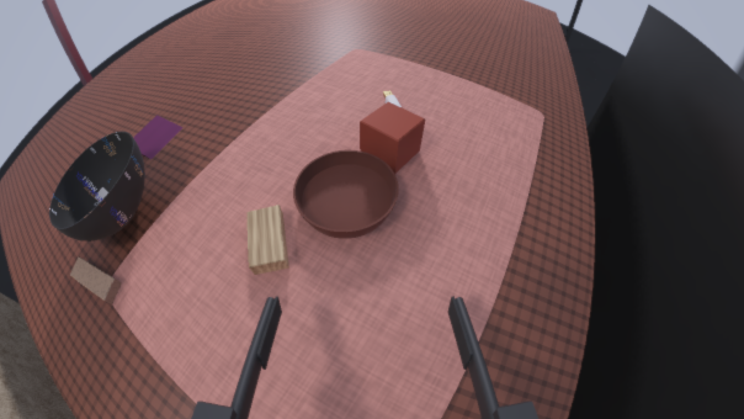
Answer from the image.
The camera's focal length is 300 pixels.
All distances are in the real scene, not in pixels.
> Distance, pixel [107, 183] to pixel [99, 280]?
11.4 cm.
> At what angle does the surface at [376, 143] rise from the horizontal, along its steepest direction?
90 deg.
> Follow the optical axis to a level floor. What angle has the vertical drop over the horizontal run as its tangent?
55 deg.
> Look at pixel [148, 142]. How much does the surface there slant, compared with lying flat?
10 deg.
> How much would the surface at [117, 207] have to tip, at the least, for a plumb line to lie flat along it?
13 deg.
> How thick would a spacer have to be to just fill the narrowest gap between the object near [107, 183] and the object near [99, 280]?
2.1 cm.
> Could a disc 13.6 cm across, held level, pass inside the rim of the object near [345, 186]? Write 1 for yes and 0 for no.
0
